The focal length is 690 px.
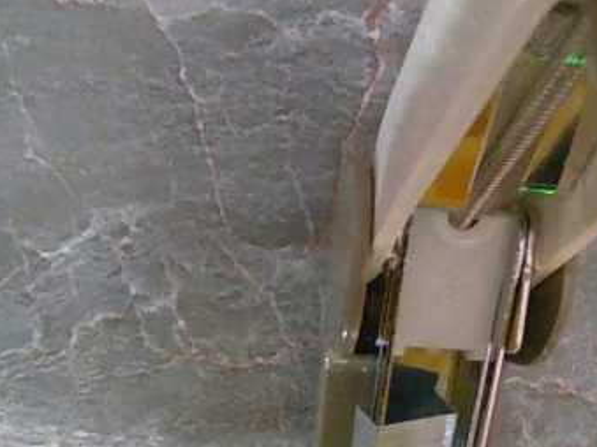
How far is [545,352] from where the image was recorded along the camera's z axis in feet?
0.278

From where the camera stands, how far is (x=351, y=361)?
0.092 metres

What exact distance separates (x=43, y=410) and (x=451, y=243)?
0.068 metres

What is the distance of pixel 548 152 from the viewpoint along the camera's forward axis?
0.066m

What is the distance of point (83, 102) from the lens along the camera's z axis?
3.85 inches

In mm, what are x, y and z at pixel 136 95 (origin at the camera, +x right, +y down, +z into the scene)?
(-22, -17, 98)

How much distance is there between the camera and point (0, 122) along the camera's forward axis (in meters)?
0.098

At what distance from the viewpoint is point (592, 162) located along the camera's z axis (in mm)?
65

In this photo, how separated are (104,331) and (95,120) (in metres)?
0.031

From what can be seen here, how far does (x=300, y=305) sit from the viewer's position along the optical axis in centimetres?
10.4

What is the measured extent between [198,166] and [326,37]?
0.083 feet

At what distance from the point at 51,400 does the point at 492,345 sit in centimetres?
6.6

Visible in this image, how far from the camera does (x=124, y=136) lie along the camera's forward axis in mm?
99

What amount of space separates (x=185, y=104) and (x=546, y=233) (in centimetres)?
5.2

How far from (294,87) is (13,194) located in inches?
1.65

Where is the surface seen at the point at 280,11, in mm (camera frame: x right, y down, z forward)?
(-2, -29, 96)

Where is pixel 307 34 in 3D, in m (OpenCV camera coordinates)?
(0.001, -0.026, 0.096)

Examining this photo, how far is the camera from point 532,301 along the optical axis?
83 mm

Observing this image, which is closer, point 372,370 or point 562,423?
point 372,370
